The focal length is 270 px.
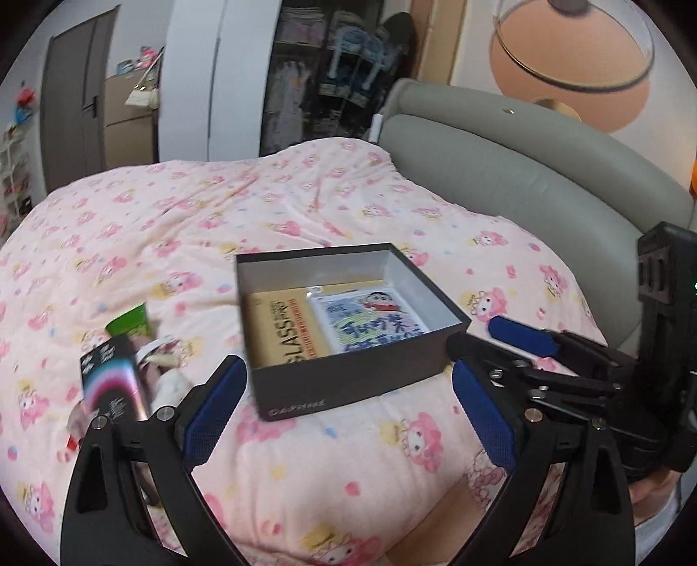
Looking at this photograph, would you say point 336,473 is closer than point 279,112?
Yes

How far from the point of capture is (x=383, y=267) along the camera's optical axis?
0.53 meters

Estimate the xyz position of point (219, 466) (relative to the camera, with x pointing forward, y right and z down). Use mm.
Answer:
(223, -143, 204)

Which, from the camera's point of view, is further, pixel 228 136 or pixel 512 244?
pixel 228 136

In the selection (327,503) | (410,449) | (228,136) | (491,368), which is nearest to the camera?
(491,368)

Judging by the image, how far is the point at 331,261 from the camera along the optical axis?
474mm

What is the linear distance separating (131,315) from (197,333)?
5.09 inches

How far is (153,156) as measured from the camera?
139.7 cm

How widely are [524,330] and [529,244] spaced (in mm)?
487

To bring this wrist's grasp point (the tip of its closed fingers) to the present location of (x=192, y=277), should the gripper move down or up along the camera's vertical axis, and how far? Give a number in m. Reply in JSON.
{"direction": "up", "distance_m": 0.050}

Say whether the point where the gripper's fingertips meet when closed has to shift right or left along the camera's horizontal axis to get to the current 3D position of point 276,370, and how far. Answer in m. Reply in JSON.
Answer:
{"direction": "left", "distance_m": 0.067}

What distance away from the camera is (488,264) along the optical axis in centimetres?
50.5

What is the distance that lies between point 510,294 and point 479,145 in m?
0.68

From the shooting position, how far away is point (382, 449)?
278mm

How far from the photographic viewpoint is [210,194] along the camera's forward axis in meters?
0.75

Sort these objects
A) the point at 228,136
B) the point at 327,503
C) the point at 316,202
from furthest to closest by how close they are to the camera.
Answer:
the point at 228,136
the point at 316,202
the point at 327,503

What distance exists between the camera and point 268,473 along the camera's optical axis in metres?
0.23

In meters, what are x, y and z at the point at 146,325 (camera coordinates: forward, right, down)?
(0.337, -0.321, 0.065)

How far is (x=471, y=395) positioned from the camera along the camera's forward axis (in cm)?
8.6

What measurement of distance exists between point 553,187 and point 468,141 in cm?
40.7

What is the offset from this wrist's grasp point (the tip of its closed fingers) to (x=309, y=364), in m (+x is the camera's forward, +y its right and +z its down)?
(0.124, -0.036, 0.044)

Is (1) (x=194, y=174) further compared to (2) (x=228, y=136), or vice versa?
(2) (x=228, y=136)

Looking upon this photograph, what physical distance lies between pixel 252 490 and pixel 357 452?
13.2cm

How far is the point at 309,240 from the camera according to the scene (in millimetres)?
631

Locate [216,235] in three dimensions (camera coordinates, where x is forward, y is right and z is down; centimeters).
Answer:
(58.7, -31.6, -11.9)

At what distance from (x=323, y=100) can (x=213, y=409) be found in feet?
7.01

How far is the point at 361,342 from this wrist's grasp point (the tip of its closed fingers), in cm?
25.3
